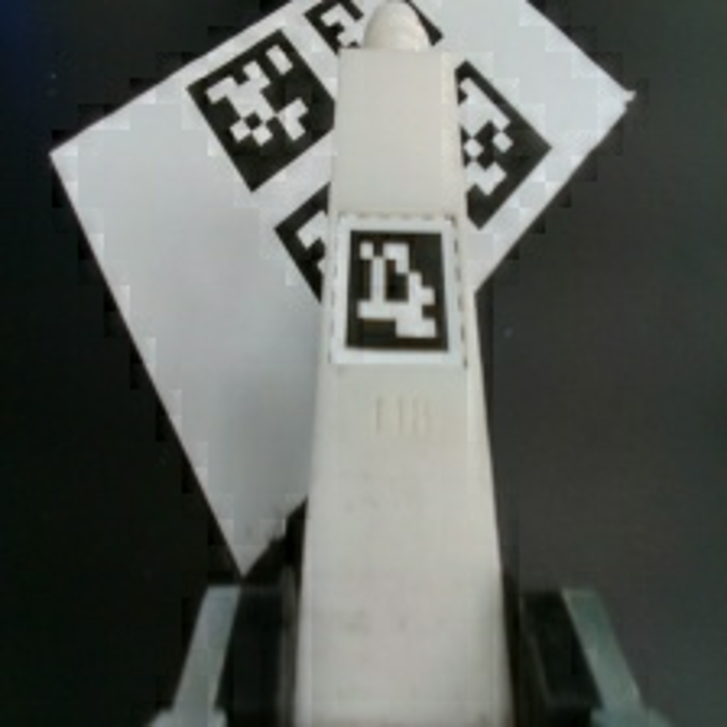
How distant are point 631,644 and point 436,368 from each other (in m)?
0.079

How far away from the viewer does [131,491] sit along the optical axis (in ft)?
0.466

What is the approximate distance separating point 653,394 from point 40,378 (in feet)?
0.629

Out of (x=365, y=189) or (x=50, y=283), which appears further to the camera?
(x=50, y=283)

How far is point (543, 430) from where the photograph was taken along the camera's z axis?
159mm

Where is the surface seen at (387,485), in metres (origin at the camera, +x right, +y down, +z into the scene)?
(0.003, 0.012, 0.089)

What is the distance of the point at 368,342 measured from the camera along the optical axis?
0.100 m

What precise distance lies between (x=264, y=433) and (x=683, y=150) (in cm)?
18.9

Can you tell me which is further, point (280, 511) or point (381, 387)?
point (280, 511)

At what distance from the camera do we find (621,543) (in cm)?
14.6

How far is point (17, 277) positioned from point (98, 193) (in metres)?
0.031

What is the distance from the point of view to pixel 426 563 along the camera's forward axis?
8.4 centimetres

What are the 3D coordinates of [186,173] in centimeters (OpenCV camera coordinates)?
(-6.8, -3.9, 19.3)

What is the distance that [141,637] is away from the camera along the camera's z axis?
5.02 inches

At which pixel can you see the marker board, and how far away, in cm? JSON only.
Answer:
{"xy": [147, 293], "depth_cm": 16.9}

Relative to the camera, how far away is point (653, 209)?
7.99 inches

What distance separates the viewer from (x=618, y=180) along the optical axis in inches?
8.22

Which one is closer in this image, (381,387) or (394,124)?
(381,387)
